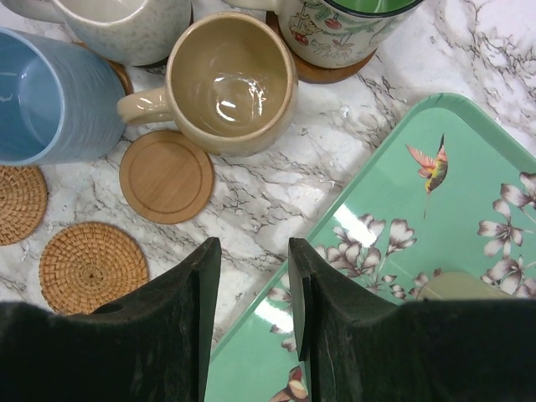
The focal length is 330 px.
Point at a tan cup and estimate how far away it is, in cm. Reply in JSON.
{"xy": [228, 94], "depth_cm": 30.4}
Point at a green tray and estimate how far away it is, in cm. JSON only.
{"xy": [374, 234], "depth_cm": 33.1}
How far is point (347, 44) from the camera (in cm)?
23.8
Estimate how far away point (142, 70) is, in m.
0.31
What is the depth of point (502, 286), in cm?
34.3
